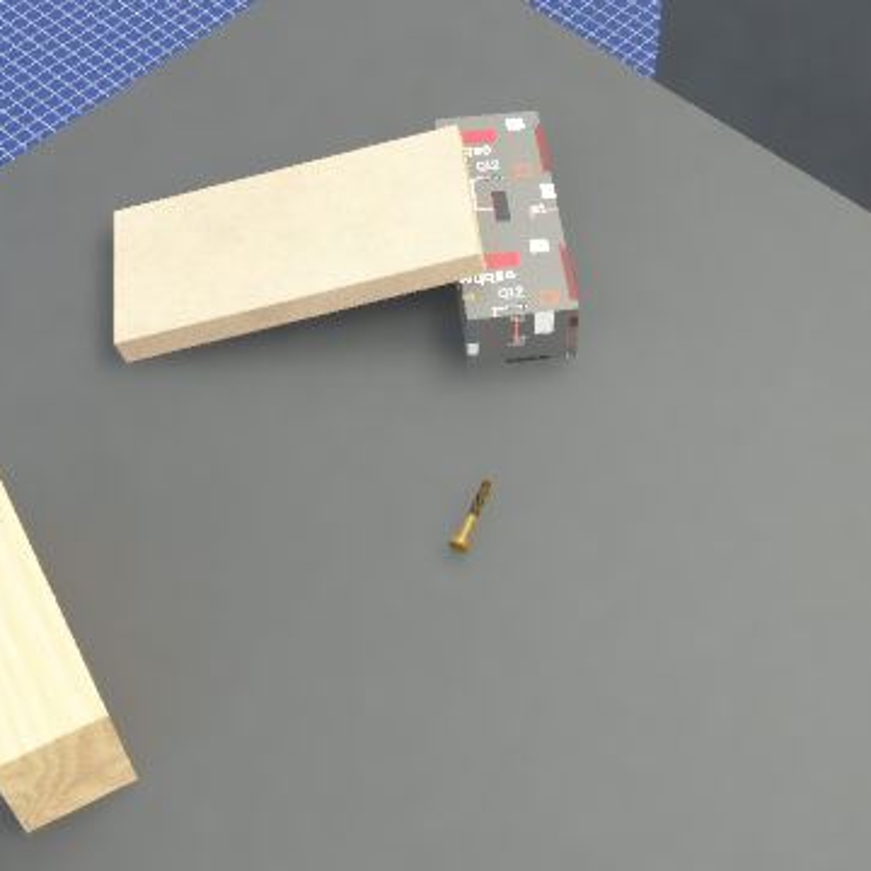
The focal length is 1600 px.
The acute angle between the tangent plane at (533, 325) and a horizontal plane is 89°.
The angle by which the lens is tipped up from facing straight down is 35°.
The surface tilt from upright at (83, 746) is 0°.
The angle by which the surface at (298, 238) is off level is 12°.
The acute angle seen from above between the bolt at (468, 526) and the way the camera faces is 25°.
